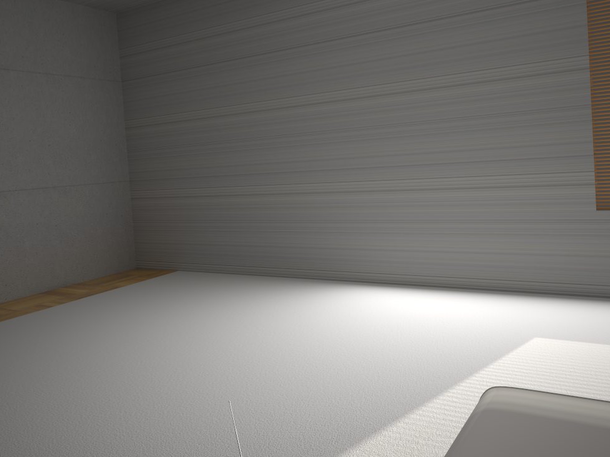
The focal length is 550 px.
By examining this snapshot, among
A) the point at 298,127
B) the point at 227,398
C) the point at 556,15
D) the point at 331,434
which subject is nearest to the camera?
the point at 331,434

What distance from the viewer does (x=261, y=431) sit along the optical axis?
2535 millimetres

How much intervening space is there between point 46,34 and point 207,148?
2.11m

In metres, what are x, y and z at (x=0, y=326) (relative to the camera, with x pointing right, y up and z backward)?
(-2.51, -0.80, -4.63)

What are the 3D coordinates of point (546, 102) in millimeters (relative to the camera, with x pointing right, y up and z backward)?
(1877, 982, -4229)

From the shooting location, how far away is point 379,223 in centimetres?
512

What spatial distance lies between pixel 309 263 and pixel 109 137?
293 cm

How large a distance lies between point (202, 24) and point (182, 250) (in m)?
2.58

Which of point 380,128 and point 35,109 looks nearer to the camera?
point 380,128

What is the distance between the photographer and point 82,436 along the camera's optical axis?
8.55 feet

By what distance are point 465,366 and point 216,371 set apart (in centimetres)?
141

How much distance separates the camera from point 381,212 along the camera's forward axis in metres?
5.09

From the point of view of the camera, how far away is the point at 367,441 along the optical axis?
239 centimetres

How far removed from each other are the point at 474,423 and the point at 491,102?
3.56m

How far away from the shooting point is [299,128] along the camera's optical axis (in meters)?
5.43

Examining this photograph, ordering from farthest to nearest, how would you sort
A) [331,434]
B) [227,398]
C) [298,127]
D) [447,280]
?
[298,127] > [447,280] > [227,398] > [331,434]

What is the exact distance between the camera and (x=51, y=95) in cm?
586

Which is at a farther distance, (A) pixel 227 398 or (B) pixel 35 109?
(B) pixel 35 109

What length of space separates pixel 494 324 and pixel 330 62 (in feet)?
9.15

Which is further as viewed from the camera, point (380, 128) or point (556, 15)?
point (380, 128)

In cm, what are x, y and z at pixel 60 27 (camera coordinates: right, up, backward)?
(-269, 222, -593)

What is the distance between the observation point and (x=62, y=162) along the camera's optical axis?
6.00 m

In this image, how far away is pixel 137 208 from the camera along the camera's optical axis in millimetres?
6778
